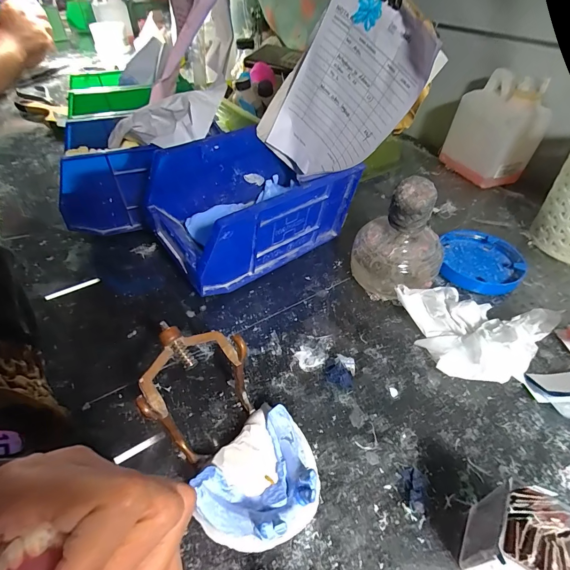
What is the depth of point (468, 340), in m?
0.236
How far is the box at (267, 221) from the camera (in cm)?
30.9
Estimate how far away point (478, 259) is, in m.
0.316
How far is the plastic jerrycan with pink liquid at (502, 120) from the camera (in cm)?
43.5
